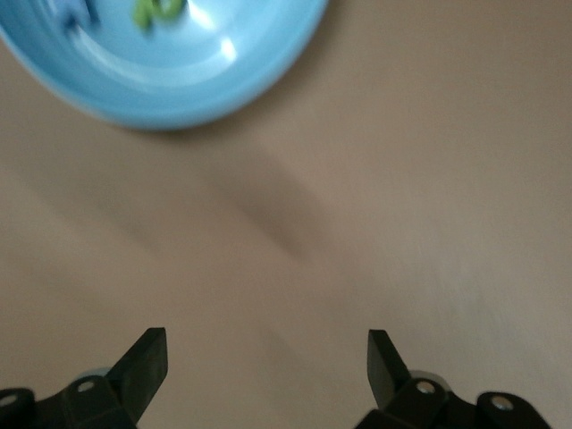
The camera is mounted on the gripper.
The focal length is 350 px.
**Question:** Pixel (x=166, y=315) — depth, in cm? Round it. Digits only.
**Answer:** 24

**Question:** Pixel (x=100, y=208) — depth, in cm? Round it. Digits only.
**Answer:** 23

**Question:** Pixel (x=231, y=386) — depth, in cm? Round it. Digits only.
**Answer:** 25

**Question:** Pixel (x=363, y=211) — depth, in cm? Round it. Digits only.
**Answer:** 22

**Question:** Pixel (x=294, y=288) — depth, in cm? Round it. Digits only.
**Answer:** 23

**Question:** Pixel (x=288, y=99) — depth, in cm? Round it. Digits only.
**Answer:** 21

